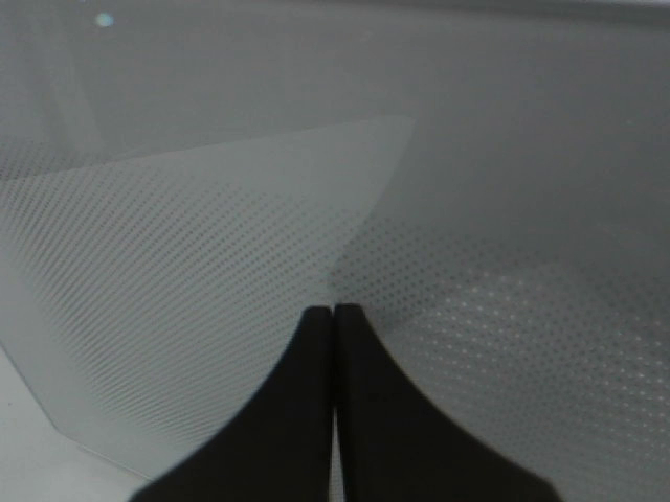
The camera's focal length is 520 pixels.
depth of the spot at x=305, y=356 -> 9.4 centimetres
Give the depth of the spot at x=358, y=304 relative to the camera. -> 12.8 centimetres
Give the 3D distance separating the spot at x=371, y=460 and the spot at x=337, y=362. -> 3.5 centimetres
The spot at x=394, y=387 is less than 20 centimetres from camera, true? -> yes
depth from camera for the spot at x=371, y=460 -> 6.4 centimetres
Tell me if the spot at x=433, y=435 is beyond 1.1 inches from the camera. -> yes
